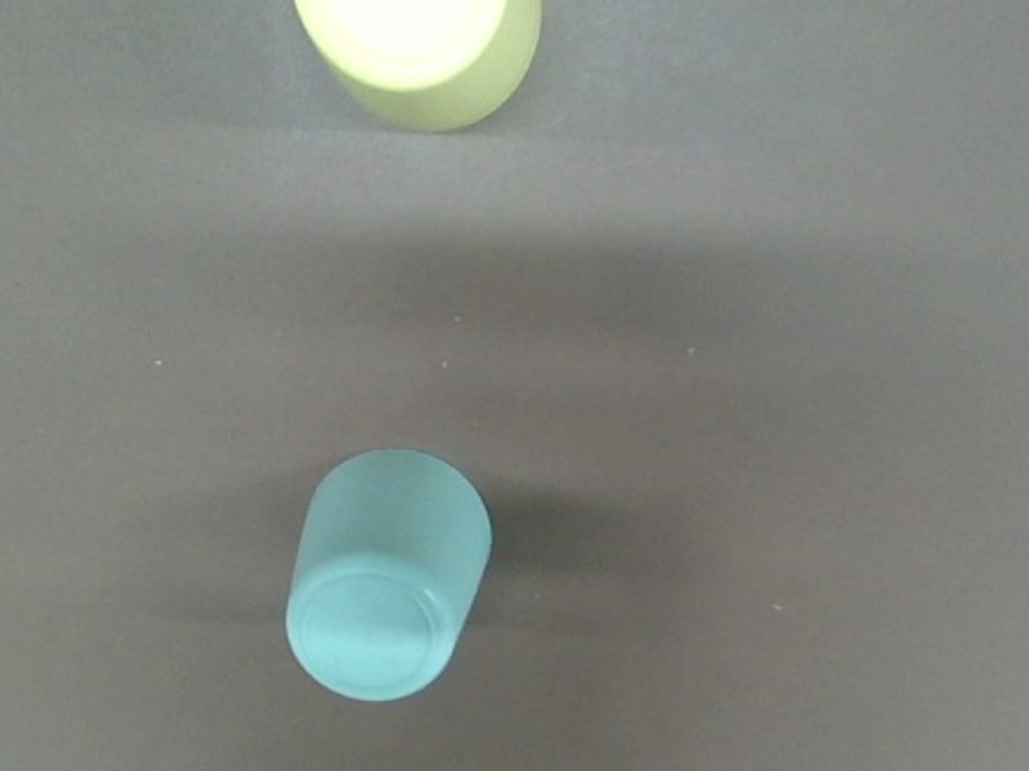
Prompt: Could you tell me whether the blue cup at (397, 535) would fit into a gap 1 inch wide? Reply YES or NO.
Response: NO

Prompt: At what distance from the camera does the blue cup at (397, 535) appear, in inches? Reply in plain English.
Response: Seen from the camera, the blue cup at (397, 535) lies at a depth of 12.1 inches.

Prompt: Find the distance between the yellow cup at (423, 26) and the camera. (in inches) Reply in plain English.
Response: Along the camera's viewing axis, the yellow cup at (423, 26) is 9.1 inches out.

